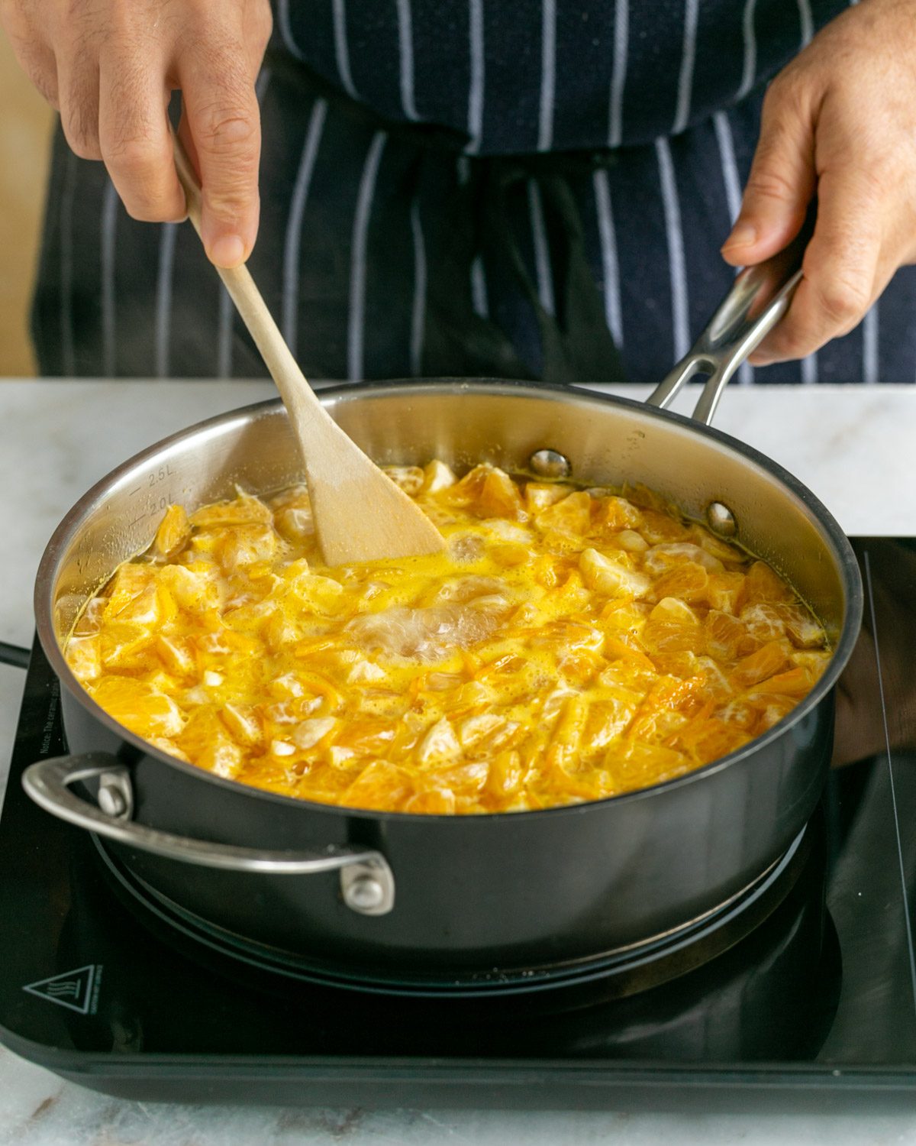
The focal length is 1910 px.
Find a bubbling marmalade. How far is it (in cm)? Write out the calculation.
Pixel: (449, 650)
Edge pixels: (66, 650), (827, 644)
Size in the image = sqrt((827 - 66)^2 + (650 - 644)^2) = 761 px
Real size ≈ 26.8 cm
Depth = focal length * real size / size in the image = 1910 * 26.8 / 761 = 67.3 cm
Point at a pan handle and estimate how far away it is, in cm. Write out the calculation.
Pixel: (142, 838)
Edge pixels: (22, 779), (393, 896)
Size in the image = sqrt((393 - 22)^2 + (896 - 779)^2) = 389 px
Real size ≈ 11.0 cm
Depth = focal length * real size / size in the image = 1910 * 11.0 / 389 = 54.0 cm
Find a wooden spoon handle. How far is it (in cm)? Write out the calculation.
Pixel: (254, 311)
Edge pixels: (172, 134), (304, 430)
Size in the image = sqrt((304 - 172)^2 + (430 - 134)^2) = 324 px
Real size ≈ 11.8 cm
Depth = focal length * real size / size in the image = 1910 * 11.8 / 324 = 69.6 cm
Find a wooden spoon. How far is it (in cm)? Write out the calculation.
Pixel: (324, 445)
Edge pixels: (173, 135), (389, 555)
Size in the image = sqrt((389 - 173)^2 + (555 - 135)^2) = 472 px
Real size ≈ 17.5 cm
Depth = focal length * real size / size in the image = 1910 * 17.5 / 472 = 70.8 cm
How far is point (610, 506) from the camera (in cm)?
73.8
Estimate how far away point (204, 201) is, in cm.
66.6
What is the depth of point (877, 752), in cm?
66.0
